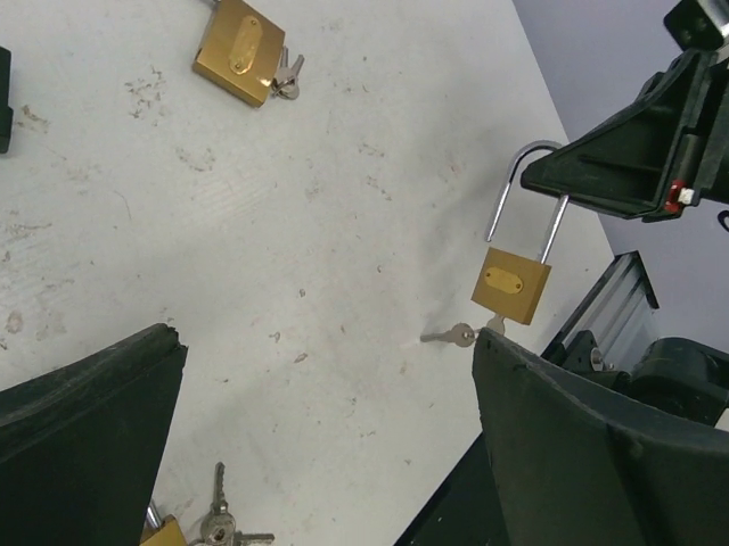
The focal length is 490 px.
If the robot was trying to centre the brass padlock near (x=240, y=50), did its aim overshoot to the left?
No.
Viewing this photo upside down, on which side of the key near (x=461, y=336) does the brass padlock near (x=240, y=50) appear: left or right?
Right.
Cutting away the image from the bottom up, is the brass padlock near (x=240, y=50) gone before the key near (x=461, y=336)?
No.
